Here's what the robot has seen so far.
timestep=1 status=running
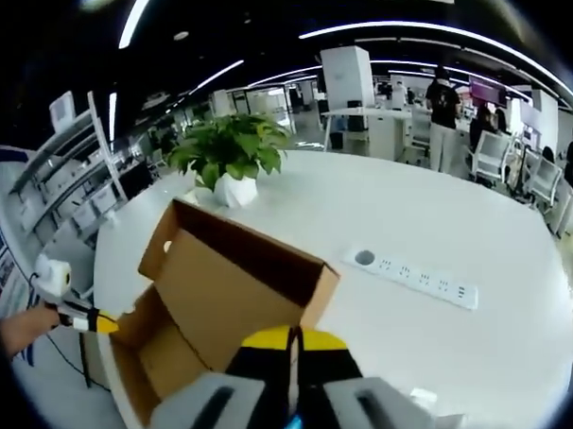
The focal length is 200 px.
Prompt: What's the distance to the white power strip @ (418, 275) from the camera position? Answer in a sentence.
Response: The white power strip @ (418, 275) sits about 30.0 cm away.

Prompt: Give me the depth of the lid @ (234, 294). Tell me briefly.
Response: About 18.5 cm from the camera.

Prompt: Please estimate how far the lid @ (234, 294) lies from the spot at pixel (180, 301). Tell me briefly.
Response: 10.3 cm

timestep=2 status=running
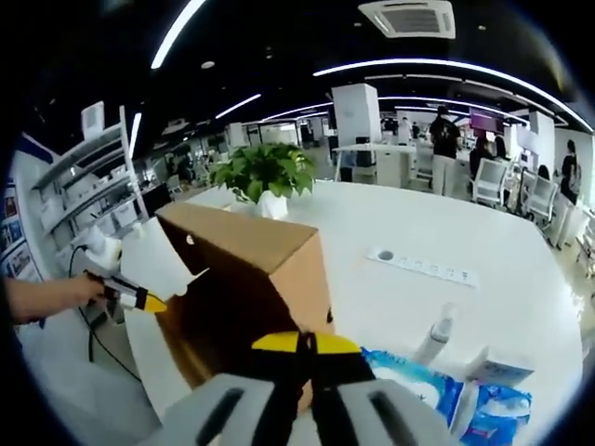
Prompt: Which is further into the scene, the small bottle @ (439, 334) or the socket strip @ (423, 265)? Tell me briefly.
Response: The socket strip, I'd say.

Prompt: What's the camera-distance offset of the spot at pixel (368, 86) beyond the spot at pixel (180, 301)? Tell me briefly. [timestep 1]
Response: Looks like 401.3 cm.

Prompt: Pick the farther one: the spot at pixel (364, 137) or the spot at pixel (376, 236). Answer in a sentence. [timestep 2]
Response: The spot at pixel (364, 137) is farther.

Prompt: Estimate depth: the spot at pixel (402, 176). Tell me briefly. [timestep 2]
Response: 276.7 cm or so.

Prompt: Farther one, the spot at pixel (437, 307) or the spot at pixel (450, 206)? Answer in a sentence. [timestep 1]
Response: The spot at pixel (450, 206) is deeper.

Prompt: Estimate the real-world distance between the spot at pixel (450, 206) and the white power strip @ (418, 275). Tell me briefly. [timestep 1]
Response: About 31.8 cm apart.

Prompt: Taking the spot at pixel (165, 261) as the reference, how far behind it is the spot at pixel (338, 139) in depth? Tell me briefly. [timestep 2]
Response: Just about 455.3 cm.

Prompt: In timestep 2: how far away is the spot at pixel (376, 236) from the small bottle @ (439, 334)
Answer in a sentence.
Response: The distance is about 40.0 cm.

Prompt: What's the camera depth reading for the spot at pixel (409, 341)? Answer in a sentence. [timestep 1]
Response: It's 20.8 cm away.

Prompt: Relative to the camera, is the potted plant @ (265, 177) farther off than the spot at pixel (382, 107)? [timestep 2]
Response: no

